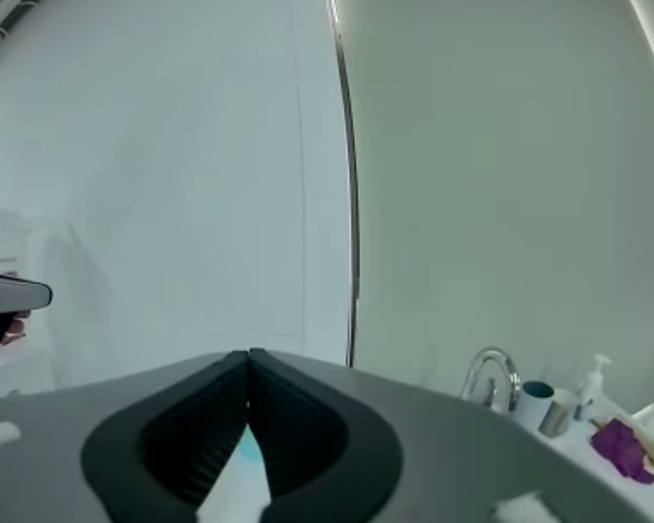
**Question:** the camera and the surface at (260,57) more than 100 cm apart? (Y/N)
**Answer:** N

**Question:** In this picture, how far from the camera is the surface at (133,239)? [cm] Tell me briefly.
**Answer:** Looks like 56.7 cm.

**Question:** So how far is the surface at (260,57) from the surface at (343,210)? [cm] Tell me briefly.
**Answer:** roughly 41.5 cm

**Question:** What's the camera depth reading for the surface at (286,238)? [cm] Tell me briefly.
**Answer:** Around 55.0 cm.

**Question:** Say the depth of the surface at (277,128). [cm] Tell me briefly.
**Answer:** I'd say 51.7 cm.

**Question:** Measure how far the surface at (9,262) and the surface at (133,239) are from each other. [cm] Tell me briefly.
**Answer:** Just about 47.4 cm.

